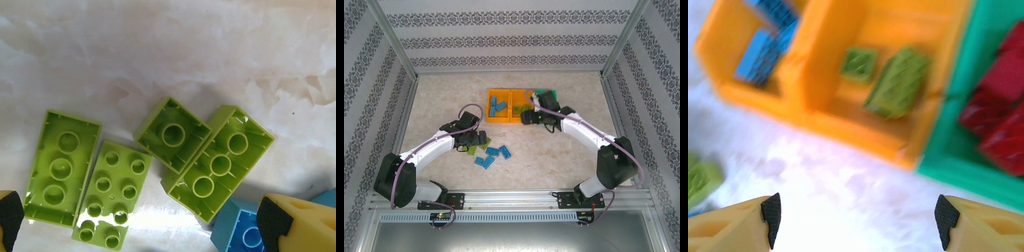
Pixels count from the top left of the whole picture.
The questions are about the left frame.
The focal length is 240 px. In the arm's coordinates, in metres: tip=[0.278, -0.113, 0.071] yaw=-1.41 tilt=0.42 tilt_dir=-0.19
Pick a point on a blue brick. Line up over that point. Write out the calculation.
Blue brick: pixel (243, 238)
Spot straight below the gripper: (126, 169)
Error right in the picture ≈ 0.069 m
Error up in the picture ≈ -0.041 m
Picture right, in the arm's axes = (cos(yaw), sin(yaw)) = (cos(-1.41), sin(-1.41)) = (0.160, -0.987)
Picture up, in the arm's axes = (-sin(yaw), cos(yaw)) = (0.987, 0.160)
Move = error right × picture right + error up × picture up = 0.069 × (0.160, -0.987) + (-0.041) × (0.987, 0.160) = (-0.029, -0.075) m
Target = tip + move = (0.278, -0.113) + (-0.029, -0.075) = (0.249, -0.188) m
Length of the move = √((-0.029)² + (-0.075)²) = 0.080 m
Lined up before moving (within 0.02 m)? 0.080 ≥ 0.02, so no
